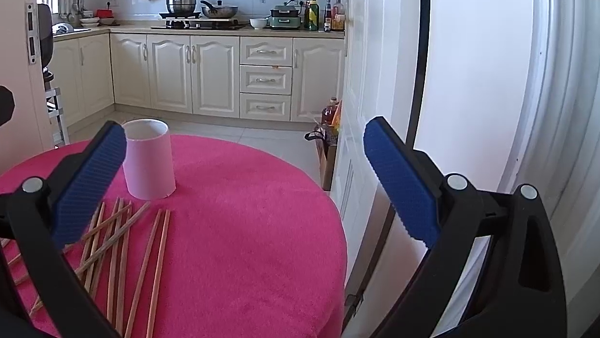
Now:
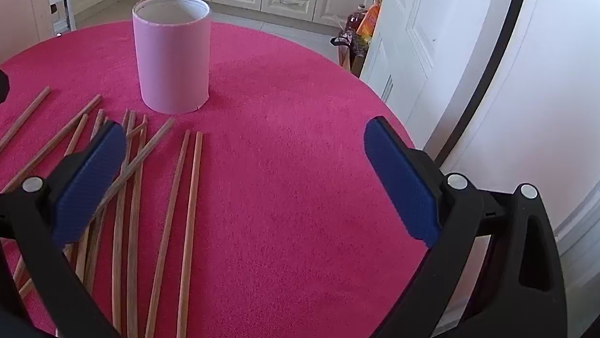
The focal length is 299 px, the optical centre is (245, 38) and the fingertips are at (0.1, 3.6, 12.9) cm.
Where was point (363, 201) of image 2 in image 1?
[284, 248]
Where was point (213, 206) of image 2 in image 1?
[175, 252]
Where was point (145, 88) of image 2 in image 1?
[129, 182]
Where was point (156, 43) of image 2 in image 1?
[134, 150]
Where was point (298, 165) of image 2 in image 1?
[236, 227]
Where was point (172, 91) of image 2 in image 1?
[148, 184]
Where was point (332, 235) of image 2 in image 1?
[258, 268]
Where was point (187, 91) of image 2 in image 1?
[158, 183]
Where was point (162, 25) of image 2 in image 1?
[135, 140]
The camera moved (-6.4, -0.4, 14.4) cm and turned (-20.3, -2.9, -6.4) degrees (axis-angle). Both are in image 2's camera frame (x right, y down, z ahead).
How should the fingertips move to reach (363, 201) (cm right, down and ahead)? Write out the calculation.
Match in image 1: (284, 248)
Lens distortion: too large to triangulate
Depth ≈ 22.3 cm
Right of the camera ≈ 10.6 cm
Down from the camera ≈ 14.6 cm
From the fingertips = (right, down, depth) − fingertips = (10.6, 14.6, 22.3) − (0.1, 3.6, 12.9) = (10.5, 11.0, 9.4) cm
Between the fingers? no
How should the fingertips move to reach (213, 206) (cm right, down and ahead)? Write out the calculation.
Match in image 1: (175, 252)
Lens distortion: too large to triangulate
Depth ≈ 21.4 cm
Right of the camera ≈ -2.6 cm
Down from the camera ≈ 13.7 cm
From the fingertips = (right, down, depth) − fingertips = (-2.6, 13.7, 21.4) − (0.1, 3.6, 12.9) = (-2.7, 10.1, 8.5) cm
Between the fingers? no
